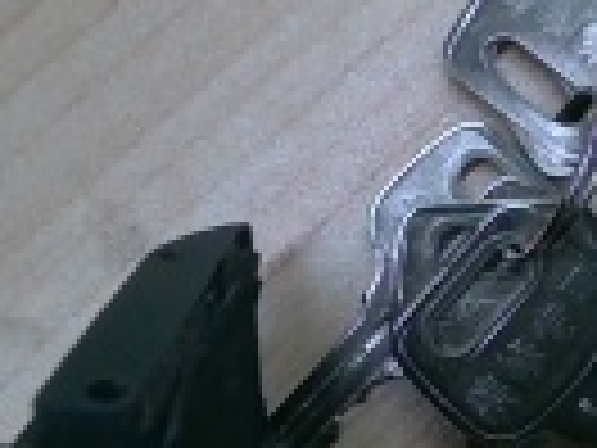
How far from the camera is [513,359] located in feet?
0.350

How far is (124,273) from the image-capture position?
0.390 feet

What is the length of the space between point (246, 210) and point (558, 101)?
0.039 meters

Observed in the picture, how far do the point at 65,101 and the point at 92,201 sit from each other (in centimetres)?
1.3

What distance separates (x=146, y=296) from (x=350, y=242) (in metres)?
0.038

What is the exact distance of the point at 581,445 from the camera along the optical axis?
0.352 ft

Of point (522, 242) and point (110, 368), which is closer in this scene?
point (110, 368)

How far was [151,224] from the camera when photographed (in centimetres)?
11.9

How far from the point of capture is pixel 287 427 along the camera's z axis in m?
0.113

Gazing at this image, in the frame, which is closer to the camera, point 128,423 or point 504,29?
point 128,423

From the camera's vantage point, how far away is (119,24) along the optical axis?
122 mm

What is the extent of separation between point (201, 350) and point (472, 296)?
0.040 m

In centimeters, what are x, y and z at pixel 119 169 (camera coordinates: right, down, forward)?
(-2.1, -0.6, 12.0)

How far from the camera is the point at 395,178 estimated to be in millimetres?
115

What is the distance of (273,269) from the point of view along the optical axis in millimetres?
116

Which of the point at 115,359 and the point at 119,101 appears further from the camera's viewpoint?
the point at 119,101

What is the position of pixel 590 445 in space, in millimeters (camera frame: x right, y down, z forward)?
(32, 25, 106)

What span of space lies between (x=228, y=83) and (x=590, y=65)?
0.043 meters

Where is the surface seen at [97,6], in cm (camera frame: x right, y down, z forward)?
(-2.4, -2.6, 12.3)

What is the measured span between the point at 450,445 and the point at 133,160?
5.0 cm

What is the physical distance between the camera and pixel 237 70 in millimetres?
119
